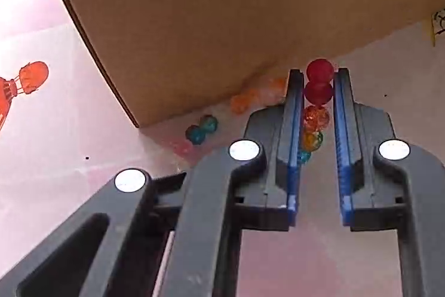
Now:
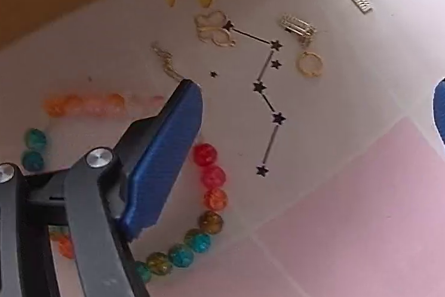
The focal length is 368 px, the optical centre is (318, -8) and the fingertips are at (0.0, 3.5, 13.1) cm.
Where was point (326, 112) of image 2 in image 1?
out of view
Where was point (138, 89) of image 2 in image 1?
[421, 103]
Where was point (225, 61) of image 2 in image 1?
out of view
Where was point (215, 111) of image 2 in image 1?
out of view
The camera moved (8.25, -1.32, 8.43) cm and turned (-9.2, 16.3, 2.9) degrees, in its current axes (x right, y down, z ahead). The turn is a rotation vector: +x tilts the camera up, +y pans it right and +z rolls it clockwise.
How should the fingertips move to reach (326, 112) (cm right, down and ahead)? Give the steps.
Match in image 1: out of view, so can't triangulate
Depth by eye ≈ 17.3 cm
Right of the camera ≈ 0.4 cm
Down from the camera ≈ 5.8 cm
From the fingertips = (right, down, depth) − fingertips = (0.4, 5.8, 17.3) − (0.0, 3.5, 13.1) = (0.4, 2.3, 4.2) cm
Is that point where the fingertips would close? no
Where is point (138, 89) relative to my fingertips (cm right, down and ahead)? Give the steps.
Match in image 1: (421, 103)
Lens distortion: too large to triangulate
Depth by eye ≈ 14.6 cm
Right of the camera ≈ -8.1 cm
Down from the camera ≈ 4.3 cm
From the fingertips = (right, down, depth) − fingertips = (-8.1, 4.3, 14.6) − (0.0, 3.5, 13.1) = (-8.1, 0.8, 1.5) cm
Is that point where the fingertips would close? no
